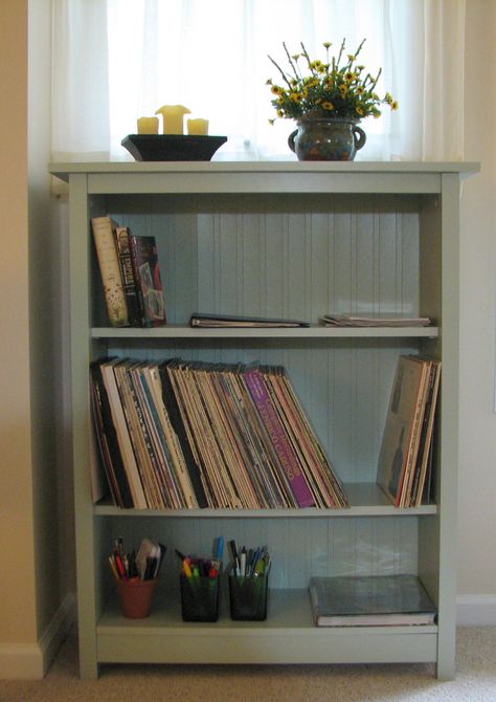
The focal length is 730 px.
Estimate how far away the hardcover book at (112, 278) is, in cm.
154.1
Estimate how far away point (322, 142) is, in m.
1.539
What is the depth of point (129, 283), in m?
1.536
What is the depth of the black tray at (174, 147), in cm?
155.5
